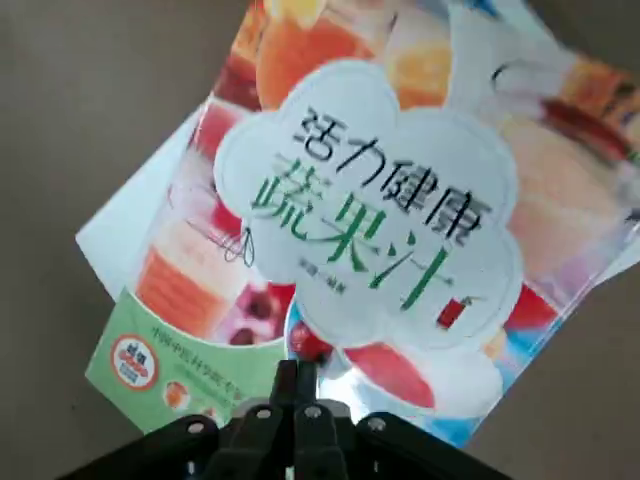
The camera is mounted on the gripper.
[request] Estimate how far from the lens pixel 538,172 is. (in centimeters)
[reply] 14.0 cm or so.
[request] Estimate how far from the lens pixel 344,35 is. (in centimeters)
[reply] 15.5 cm or so.
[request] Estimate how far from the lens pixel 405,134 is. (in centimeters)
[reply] 15.3 cm or so.
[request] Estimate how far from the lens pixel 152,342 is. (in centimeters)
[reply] 19.6 cm or so.
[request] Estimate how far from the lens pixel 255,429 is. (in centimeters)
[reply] 10.2 cm or so.
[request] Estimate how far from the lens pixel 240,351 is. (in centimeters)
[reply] 18.2 cm or so.
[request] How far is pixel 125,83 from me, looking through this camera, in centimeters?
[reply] 25.0 cm.
